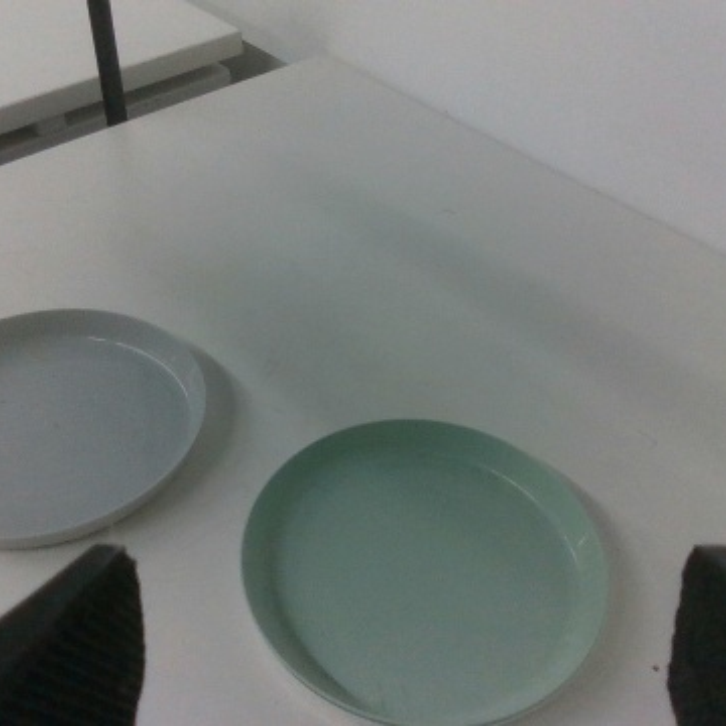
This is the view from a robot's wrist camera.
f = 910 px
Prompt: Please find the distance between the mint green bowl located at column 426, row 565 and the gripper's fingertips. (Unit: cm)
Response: 35.5

